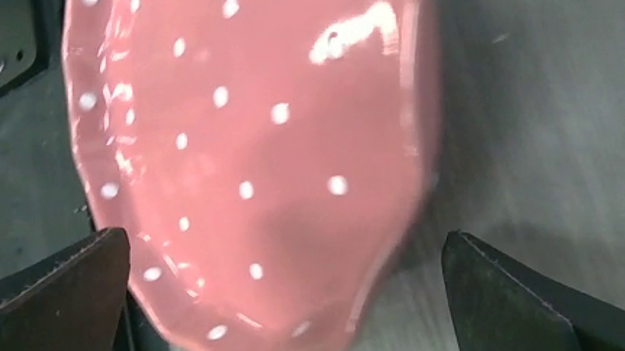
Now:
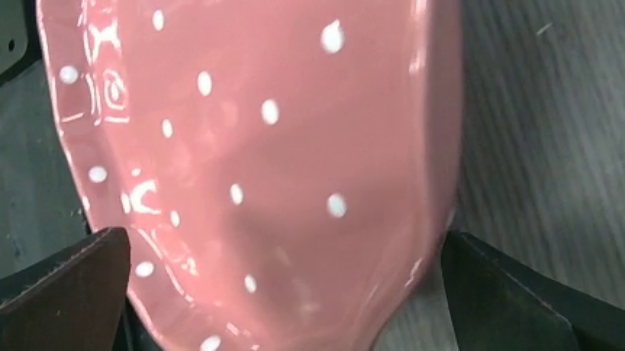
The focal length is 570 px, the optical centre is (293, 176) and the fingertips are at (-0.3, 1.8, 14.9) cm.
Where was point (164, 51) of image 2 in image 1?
[181, 76]
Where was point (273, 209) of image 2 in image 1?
[280, 199]
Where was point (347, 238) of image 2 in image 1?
[347, 217]
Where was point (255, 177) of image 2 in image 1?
[265, 172]
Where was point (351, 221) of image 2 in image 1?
[351, 202]
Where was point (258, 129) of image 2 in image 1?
[269, 129]
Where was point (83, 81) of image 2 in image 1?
[101, 105]
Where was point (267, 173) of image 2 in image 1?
[276, 167]
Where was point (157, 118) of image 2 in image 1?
[172, 132]
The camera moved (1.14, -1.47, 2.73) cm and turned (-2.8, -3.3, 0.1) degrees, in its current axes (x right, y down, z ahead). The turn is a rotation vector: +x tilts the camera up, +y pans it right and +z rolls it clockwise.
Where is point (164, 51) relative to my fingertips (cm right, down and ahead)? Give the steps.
Same point in image 1: (181, 76)
Lens distortion: small
With the camera's turn undone = (181, 76) rotated by (2.8, 3.3, -0.1) degrees = (214, 48)
Parallax in x = 214 - 164 = 50 px
Pixels from centre = 214 - 293 = -79 px
Depth = (focal length * move right - pixels from centre * move ahead) / parallax = (570 * 1.14 - (-79) * 2.73) / 50 = (649.8 - (-215.67)) / 50 = 865.47 / 50 = 17.3 cm
Right of the camera = (x - centre x) * depth / focal length = (164 - 293) * 17.3 / 570 = -3.9 cm
Down from the camera = (y - centre y) * depth / focal length = (51 - 176) * 17.3 / 570 = -3.8 cm
From the fingertips = (right, down, depth) - fingertips = (-3.9, -3.8, 17.3) - (-0.3, 1.8, 14.9) = (-3.6, -5.6, 2.4) cm
Would closing now pinch that exact spot? no
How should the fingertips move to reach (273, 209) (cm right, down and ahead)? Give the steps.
Same point in image 1: (280, 199)
Lens distortion: small
With the camera's turn undone = (280, 199) rotated by (2.8, 3.3, -0.1) degrees = (313, 171)
Parallax in x = 313 - 273 = 40 px
Pixels from centre = 313 - 293 = 20 px
Depth = (focal length * move right - pixels from centre * move ahead) / parallax = (570 * 1.14 - 20 * 2.73) / 40 = (649.8 - 54.6) / 40 = 595.2 / 40 = 14.9 cm
Right of the camera = (x - centre x) * depth / focal length = (273 - 293) * 14.9 / 570 = -0.5 cm
Down from the camera = (y - centre y) * depth / focal length = (209 - 176) * 14.9 / 570 = 0.9 cm
From the fingertips = (right, down, depth) - fingertips = (-0.5, 0.9, 14.9) - (-0.3, 1.8, 14.9) = (-0.2, -0.9, 0.0) cm
Would closing now pinch that exact spot? maybe
